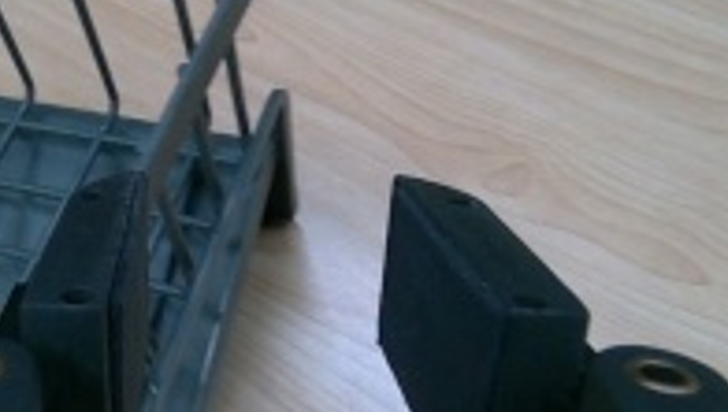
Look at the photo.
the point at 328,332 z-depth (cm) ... 22
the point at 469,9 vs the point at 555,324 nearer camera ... point at 555,324
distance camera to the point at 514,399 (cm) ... 8
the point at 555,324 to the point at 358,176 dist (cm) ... 18
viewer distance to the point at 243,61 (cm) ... 28
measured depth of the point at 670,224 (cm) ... 24
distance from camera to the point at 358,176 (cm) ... 25
